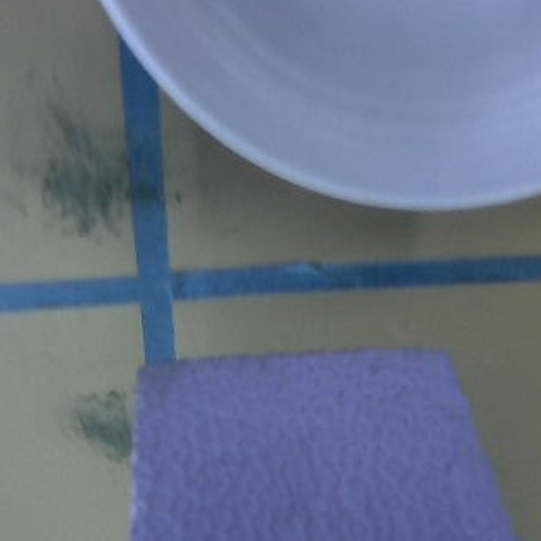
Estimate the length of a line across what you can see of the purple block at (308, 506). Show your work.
Physical size ≈ 5.6 cm
Opposite edges: (134, 518), (497, 495)
Size in pixels = √((497 − 134)² + (518 − 495)²) = 364 px
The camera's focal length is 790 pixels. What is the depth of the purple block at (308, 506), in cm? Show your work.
Depth = focal length × physical size / size in pixels = 790 × 5.6 / 364 = 12.2 cm
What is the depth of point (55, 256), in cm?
24.0
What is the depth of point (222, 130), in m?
0.197
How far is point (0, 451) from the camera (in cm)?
27.3
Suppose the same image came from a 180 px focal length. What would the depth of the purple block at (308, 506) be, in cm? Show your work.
Depth = focal length × physical size / size in pixels = 180 × 5.6 / 364 = 2.8 cm
